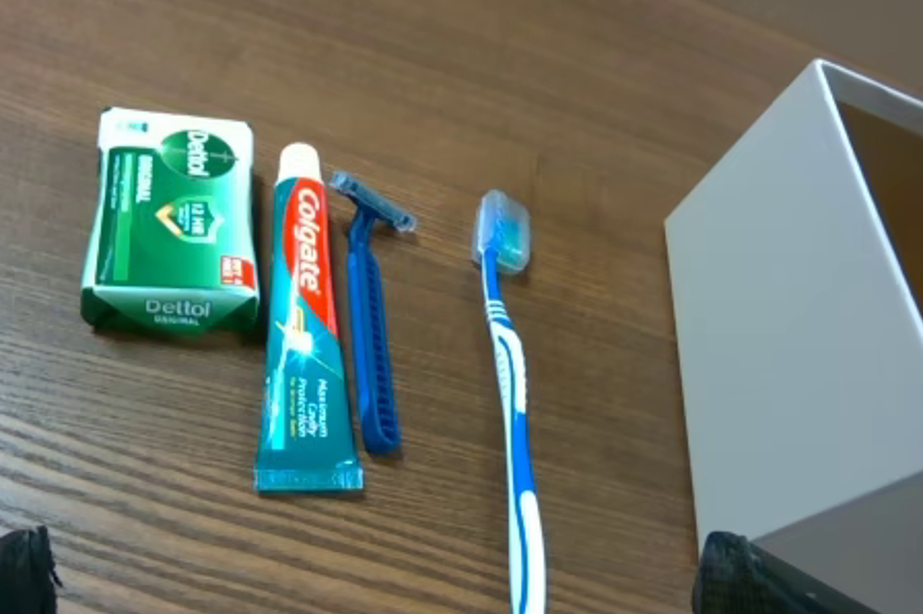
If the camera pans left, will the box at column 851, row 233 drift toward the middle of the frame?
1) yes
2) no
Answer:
2) no
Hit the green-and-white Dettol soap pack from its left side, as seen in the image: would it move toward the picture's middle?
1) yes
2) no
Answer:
1) yes
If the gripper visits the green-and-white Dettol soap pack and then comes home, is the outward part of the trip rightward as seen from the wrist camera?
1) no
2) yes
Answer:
1) no
